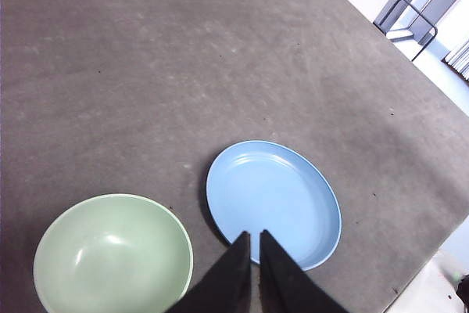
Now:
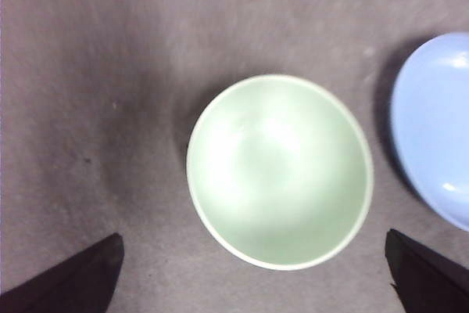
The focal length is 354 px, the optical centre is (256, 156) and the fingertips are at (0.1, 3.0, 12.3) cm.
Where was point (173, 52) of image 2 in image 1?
[22, 201]
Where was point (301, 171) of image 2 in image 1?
[144, 264]
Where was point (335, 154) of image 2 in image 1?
[168, 242]
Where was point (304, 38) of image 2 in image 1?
[134, 168]
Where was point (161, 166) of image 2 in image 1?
[18, 294]
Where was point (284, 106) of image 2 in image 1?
[118, 216]
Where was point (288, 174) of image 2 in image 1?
[133, 269]
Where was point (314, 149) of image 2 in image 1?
[151, 244]
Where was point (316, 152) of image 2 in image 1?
[153, 246]
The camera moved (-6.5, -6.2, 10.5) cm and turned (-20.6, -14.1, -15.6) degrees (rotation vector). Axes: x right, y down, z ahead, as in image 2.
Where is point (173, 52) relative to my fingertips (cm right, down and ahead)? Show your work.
Match in image 1: (22, 201)
Lens distortion: small
Without the rotation = (22, 201) rotated by (20.6, 14.1, 15.6) degrees = (137, 26)
Shift in x = 137 - 173 = -36 px
Pixels from centre = 137 - 256 = -119 px
Depth = (focal length * move right - pixels from centre * move ahead) / shift = (354 * (-6.5) - (-119) * 10.5) / (-36) = (-2301 - (-1249.5)) / (-36) = -1051.5 / (-36) = 29.2 cm
Right of the camera ≈ -6.7 cm
Down from the camera ≈ -8.5 cm
From the fingertips = (right, down, depth) - fingertips = (-6.7, -8.5, 29.2) - (0.1, 3.0, 12.3) = (-6.8, -11.5, 16.9) cm
Between the fingers? no
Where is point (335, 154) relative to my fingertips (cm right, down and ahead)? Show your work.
Match in image 1: (168, 242)
Lens distortion: small
Without the rotation = (168, 242) rotated by (20.6, 14.1, 15.6) degrees = (255, 99)
Shift in x = 255 - 335 = -80 px
Pixels from centre = 255 - 256 = -1 px
Depth = (focal length * move right - pixels from centre * move ahead) / shift = (354 * (-6.5) - (-1) * 10.5) / (-80) = (-2301 - (-10.5)) / (-80) = -2290.5 / (-80) = 28.6 cm
Right of the camera = (x - centre x) * depth / focal length = (335 - 256) * 28.6 / 354 = 6.4 cm
Down from the camera = (y - centre y) * depth / focal length = (154 - 156) * 28.6 / 354 = -0.2 cm
From the fingertips = (right, down, depth) - fingertips = (6.4, -0.2, 28.6) - (0.1, 3.0, 12.3) = (6.3, -3.2, 16.3) cm
Between the fingers? no
